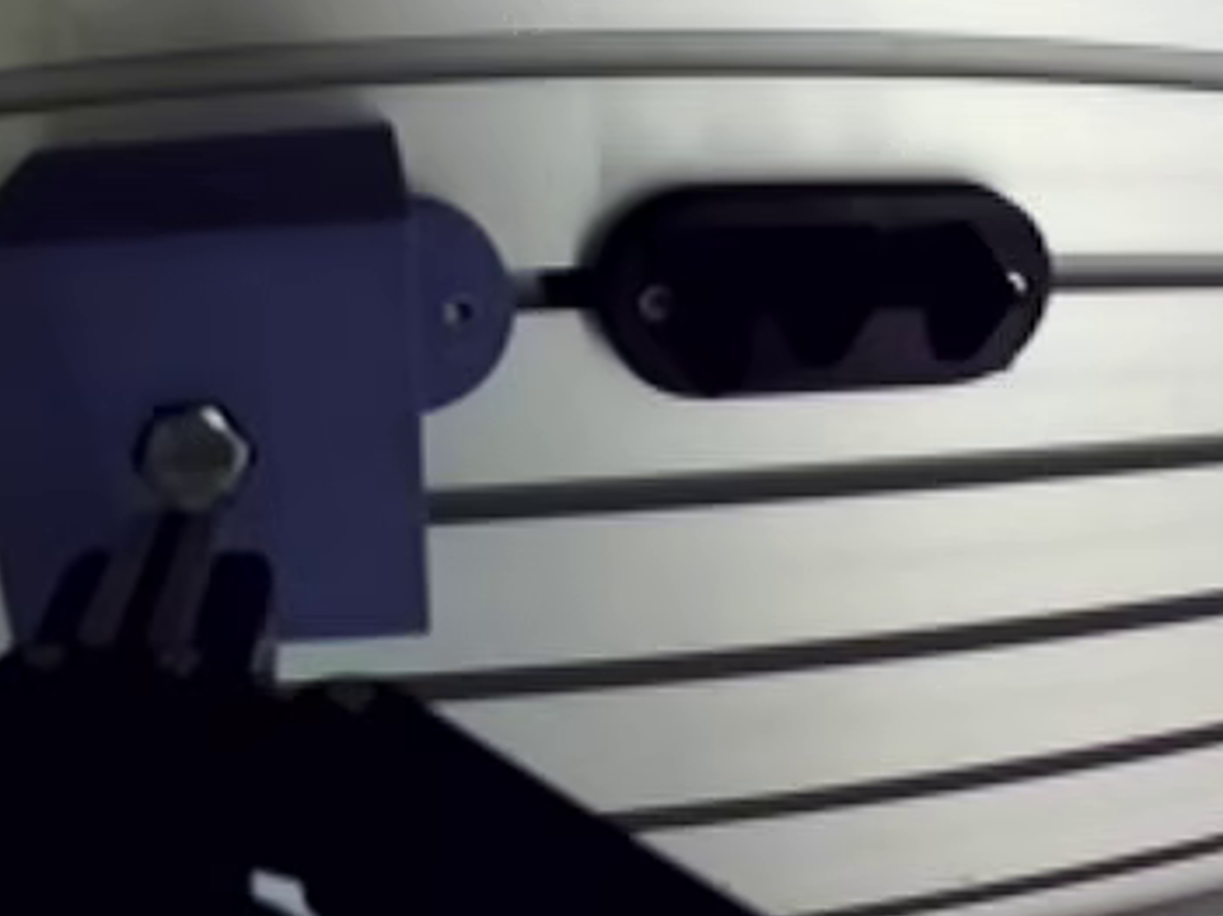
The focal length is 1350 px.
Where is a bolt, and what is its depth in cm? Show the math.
Position in the image: (193, 445)
Opposite edges: (155, 417), (229, 491)
Span in pixels = sqrt((229 - 155)**2 + (491 - 417)**2) = 105 px
Physical span ~ 1.7 cm
Depth = focal length * physical span / span in pixels = 1350 * 1.7 / 105 = 21.9 cm
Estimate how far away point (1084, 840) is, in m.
0.367
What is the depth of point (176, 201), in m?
0.219
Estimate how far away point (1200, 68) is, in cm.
27.2
